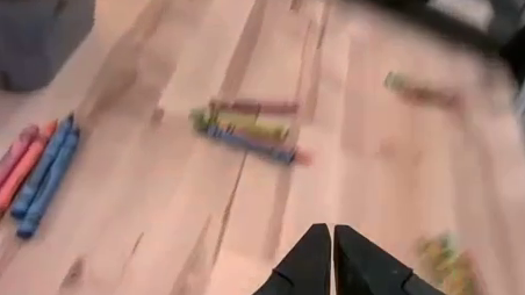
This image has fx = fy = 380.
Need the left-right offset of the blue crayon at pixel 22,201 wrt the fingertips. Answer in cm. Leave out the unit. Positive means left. +18.9
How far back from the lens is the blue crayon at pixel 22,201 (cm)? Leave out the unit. 24.1
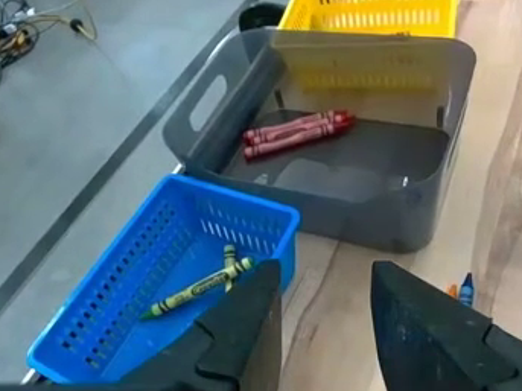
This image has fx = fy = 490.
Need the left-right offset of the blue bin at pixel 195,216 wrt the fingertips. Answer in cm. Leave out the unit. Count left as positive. +7.7
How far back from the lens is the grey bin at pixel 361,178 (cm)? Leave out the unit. 38.5
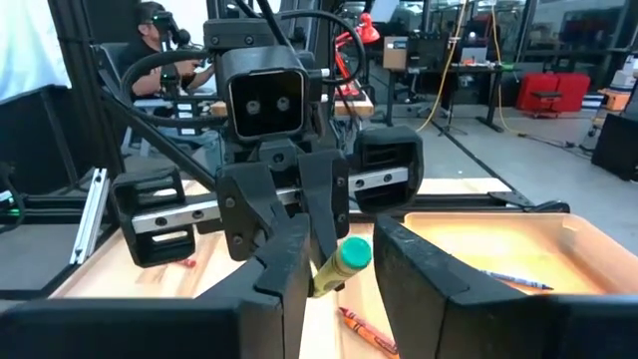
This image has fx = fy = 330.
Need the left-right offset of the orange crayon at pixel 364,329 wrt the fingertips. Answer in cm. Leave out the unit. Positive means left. -4.1
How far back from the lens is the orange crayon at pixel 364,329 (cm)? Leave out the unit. 36.1
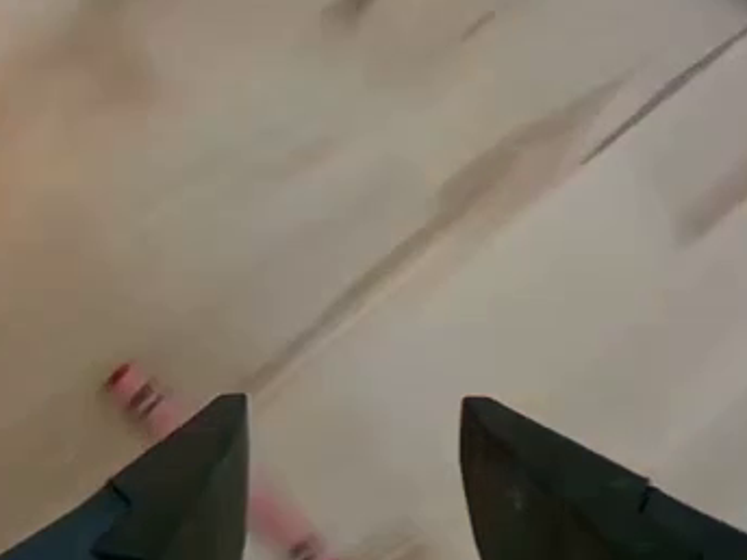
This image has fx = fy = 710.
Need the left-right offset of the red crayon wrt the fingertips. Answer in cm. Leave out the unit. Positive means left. +1.4
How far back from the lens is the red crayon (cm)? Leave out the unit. 19.9
